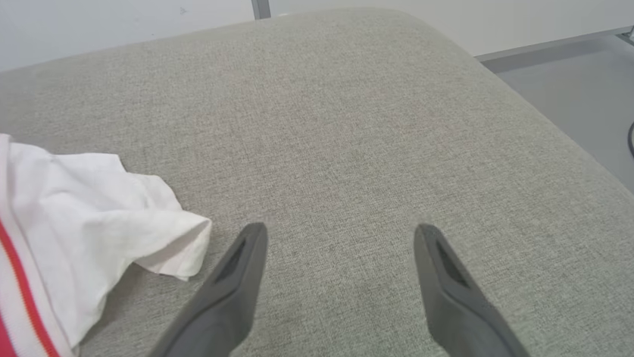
camera-to-point at (x=357, y=233) distance	19.6 cm
the point at (x=277, y=145) depth	24.0 cm
the point at (x=399, y=14) to the point at (x=291, y=211) depth separation	20.5 cm
the point at (x=520, y=300) vs the point at (x=170, y=171) nearer	the point at (x=520, y=300)
camera range to the point at (x=45, y=217)	15.4 cm
distance between the point at (x=170, y=171) and the point at (x=357, y=233)	11.6 cm
range the point at (x=277, y=145) to the point at (x=399, y=14)	26.2 cm
